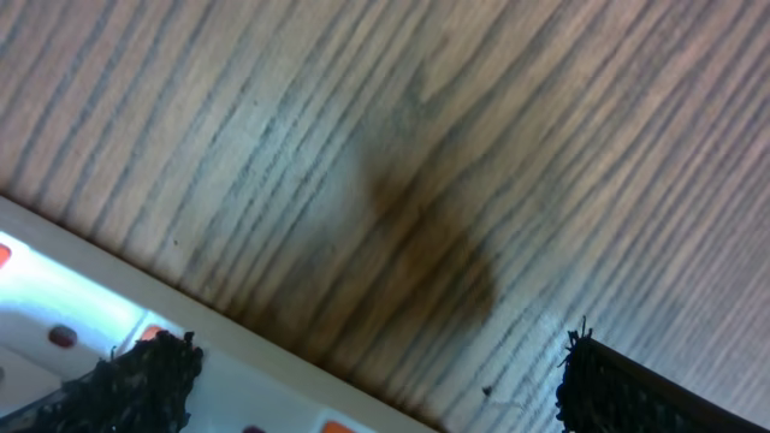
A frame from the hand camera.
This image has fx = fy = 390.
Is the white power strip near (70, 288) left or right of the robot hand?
left
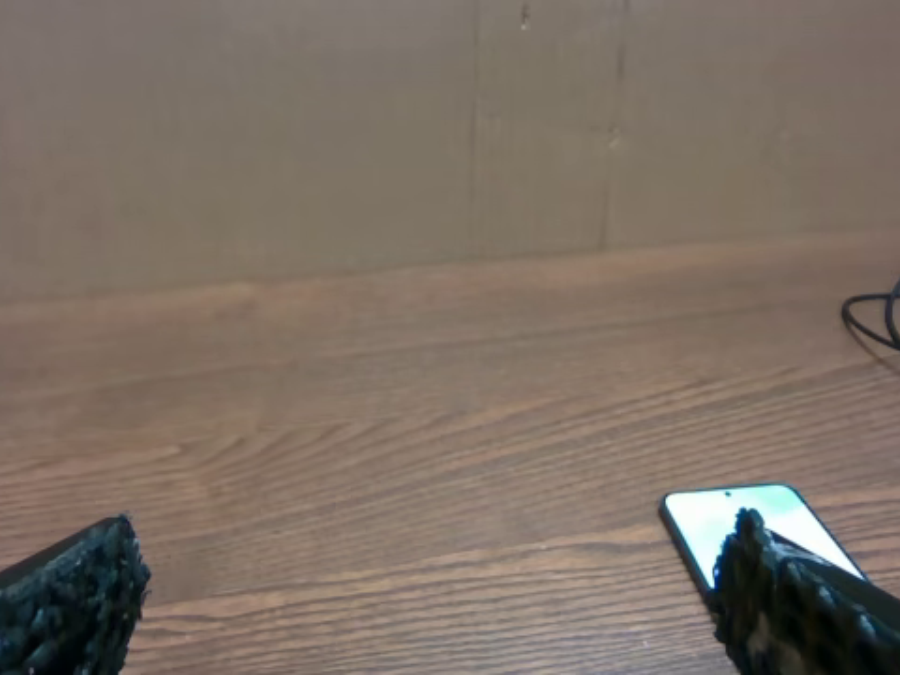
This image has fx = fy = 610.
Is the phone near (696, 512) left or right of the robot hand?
right
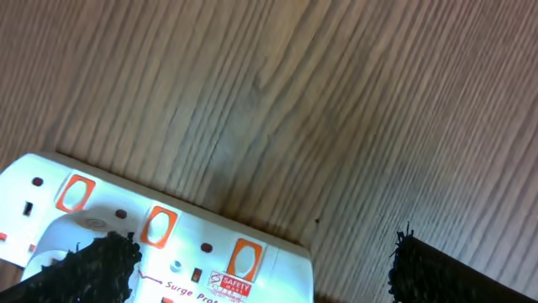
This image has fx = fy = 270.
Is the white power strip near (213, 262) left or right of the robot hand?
left
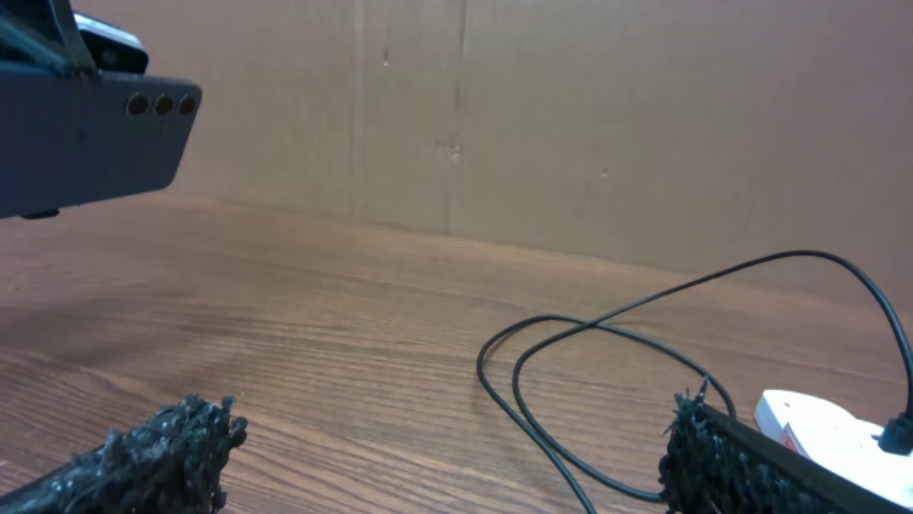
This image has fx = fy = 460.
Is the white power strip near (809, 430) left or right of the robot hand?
right
